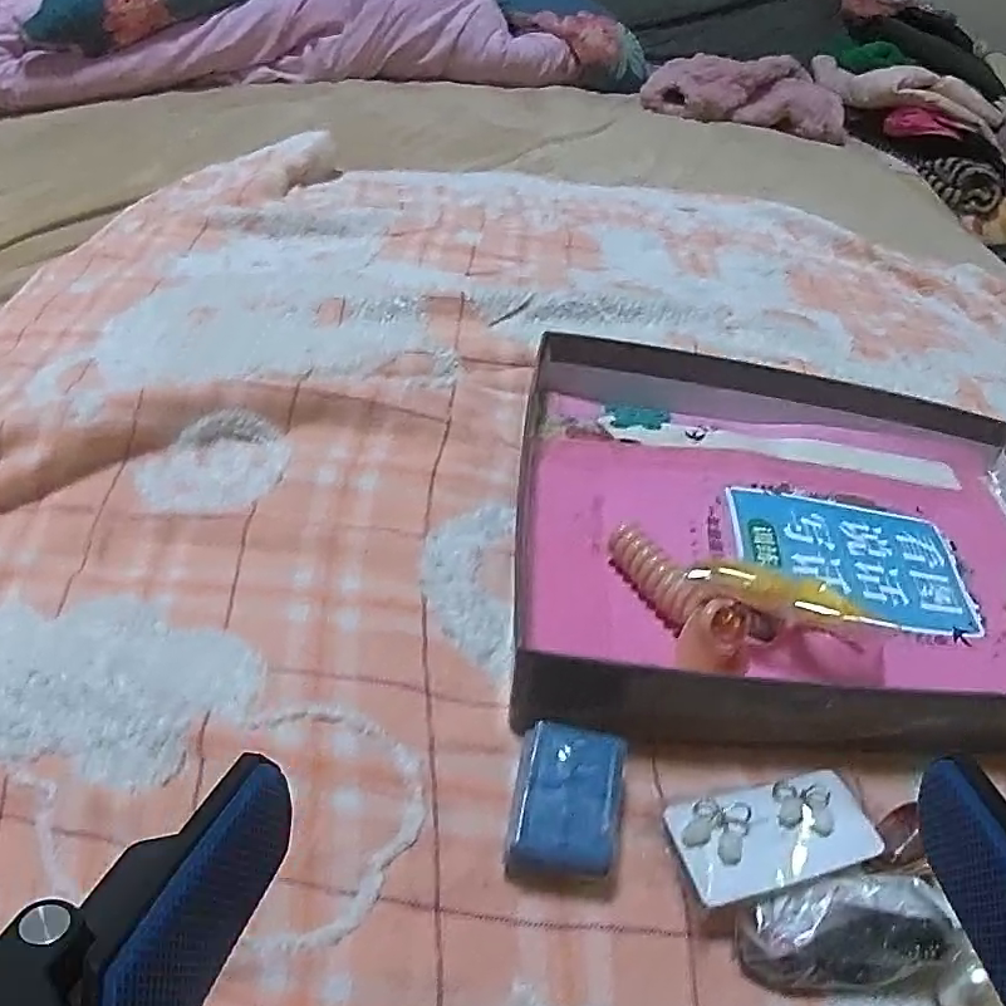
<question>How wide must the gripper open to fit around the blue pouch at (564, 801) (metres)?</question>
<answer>0.032 metres</answer>
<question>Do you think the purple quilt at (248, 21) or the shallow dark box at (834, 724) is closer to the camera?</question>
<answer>The shallow dark box is closer to the camera.</answer>
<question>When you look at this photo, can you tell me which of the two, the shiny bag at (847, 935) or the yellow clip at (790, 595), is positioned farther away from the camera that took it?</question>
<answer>The more distant is the yellow clip.</answer>
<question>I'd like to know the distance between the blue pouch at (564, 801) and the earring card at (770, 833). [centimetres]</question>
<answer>The distance is about 6.7 centimetres.</answer>
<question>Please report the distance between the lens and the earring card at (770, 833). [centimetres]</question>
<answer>About 22.9 centimetres.</answer>
